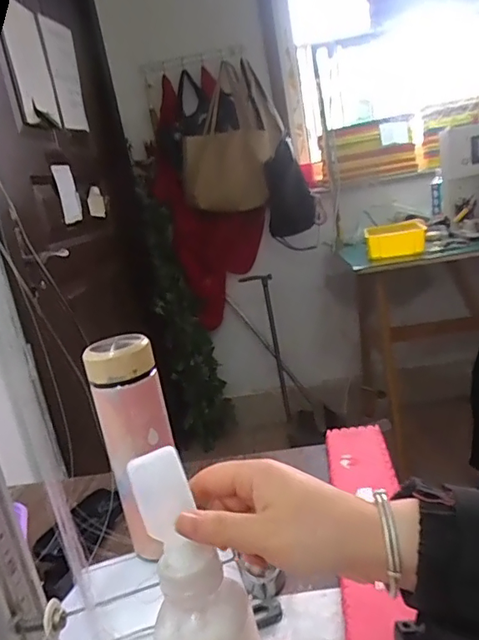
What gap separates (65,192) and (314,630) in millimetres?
1168

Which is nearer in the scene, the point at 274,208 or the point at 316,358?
the point at 274,208

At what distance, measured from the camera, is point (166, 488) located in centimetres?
32.7

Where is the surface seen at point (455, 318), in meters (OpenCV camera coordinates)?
(0.748, -0.004, 1.772)

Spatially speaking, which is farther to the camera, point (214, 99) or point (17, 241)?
point (214, 99)

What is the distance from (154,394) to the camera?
0.488 m

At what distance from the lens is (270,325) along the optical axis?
1.998m

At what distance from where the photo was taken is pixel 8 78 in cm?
111.7

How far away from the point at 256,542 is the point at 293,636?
0.510 feet

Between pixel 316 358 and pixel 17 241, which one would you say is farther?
pixel 316 358

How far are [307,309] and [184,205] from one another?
61.2cm

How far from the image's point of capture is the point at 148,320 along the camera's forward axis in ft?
5.488

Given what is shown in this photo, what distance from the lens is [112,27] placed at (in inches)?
64.57

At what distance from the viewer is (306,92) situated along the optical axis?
5.772 ft

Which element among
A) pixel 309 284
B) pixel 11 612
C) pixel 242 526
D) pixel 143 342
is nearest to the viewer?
pixel 11 612

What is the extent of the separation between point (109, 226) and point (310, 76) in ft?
2.706

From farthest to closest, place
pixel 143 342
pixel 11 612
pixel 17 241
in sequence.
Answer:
1. pixel 17 241
2. pixel 143 342
3. pixel 11 612

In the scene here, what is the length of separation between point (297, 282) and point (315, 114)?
623mm

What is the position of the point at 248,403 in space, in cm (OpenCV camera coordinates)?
(3.5, 33.9, 206.5)

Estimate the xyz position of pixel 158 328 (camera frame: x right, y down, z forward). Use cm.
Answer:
(-27.5, 3.0, 172.4)

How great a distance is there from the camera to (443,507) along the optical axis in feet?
0.976

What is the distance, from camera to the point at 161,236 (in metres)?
1.860

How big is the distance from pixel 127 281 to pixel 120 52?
0.767 m
